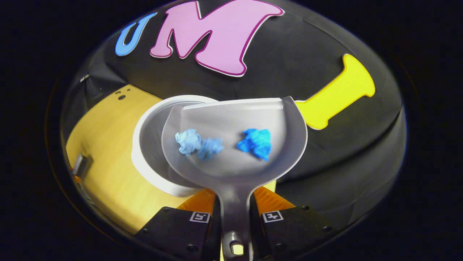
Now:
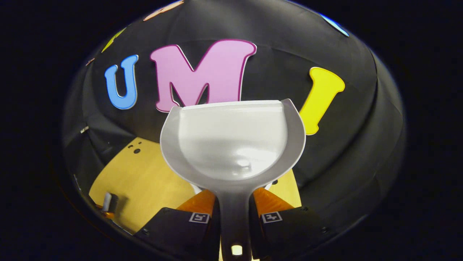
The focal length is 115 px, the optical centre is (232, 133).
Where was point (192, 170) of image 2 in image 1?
moved
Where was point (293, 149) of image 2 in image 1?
moved
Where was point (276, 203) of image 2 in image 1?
on the gripper
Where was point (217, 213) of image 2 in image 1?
on the gripper
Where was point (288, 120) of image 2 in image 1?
moved
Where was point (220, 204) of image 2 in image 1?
on the gripper
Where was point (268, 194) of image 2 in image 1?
on the gripper
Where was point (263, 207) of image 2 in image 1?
on the gripper
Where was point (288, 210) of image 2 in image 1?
on the gripper
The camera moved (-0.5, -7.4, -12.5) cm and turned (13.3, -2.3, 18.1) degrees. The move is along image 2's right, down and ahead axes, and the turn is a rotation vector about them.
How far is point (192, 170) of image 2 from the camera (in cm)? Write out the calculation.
Same point in image 1: it moved, so can't triangulate
Depth by eye: about 14.2 cm
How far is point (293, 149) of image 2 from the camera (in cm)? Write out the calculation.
Same point in image 1: it moved, so can't triangulate
Depth by eye: about 13.1 cm
